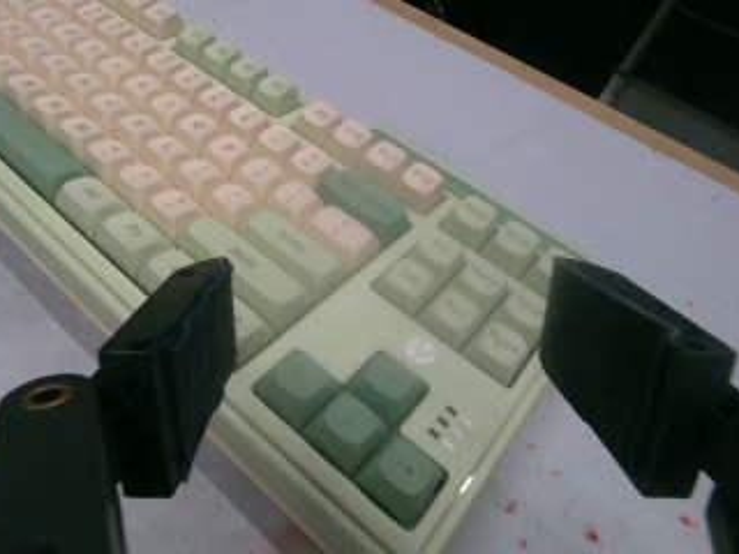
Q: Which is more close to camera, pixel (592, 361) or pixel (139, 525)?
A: pixel (592, 361)
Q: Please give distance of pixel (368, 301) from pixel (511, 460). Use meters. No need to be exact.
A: 0.07 m
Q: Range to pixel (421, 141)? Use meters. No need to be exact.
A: 0.31 m
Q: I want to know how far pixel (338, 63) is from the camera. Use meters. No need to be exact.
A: 0.36 m
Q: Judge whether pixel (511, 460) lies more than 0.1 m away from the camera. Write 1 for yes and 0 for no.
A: 1
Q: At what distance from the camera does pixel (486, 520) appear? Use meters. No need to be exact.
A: 0.16 m
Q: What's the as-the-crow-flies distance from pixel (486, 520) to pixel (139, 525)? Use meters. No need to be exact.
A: 0.10 m
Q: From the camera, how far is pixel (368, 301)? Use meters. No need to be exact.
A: 0.17 m
